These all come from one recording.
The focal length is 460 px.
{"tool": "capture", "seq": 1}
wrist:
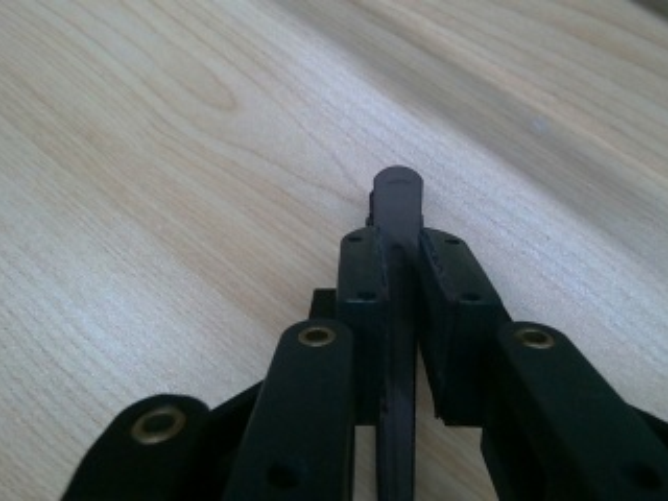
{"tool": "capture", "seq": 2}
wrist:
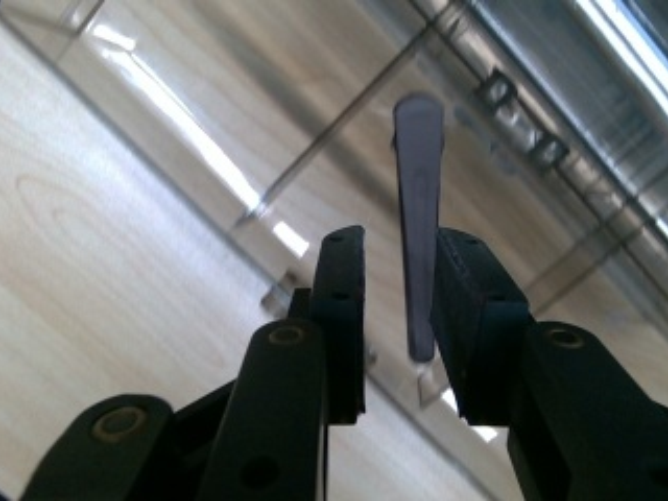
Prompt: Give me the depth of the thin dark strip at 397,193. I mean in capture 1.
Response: 9.5 cm

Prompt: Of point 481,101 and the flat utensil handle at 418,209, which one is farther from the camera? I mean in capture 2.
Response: point 481,101

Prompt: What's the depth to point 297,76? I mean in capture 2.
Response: 19.3 cm

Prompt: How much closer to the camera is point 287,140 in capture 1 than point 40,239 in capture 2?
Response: 8.8 cm

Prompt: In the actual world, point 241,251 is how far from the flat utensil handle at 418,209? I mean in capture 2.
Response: 13.2 cm

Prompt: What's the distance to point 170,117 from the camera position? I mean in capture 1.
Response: 13.5 cm

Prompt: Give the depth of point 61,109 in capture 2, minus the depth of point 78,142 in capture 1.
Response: 7.1 cm

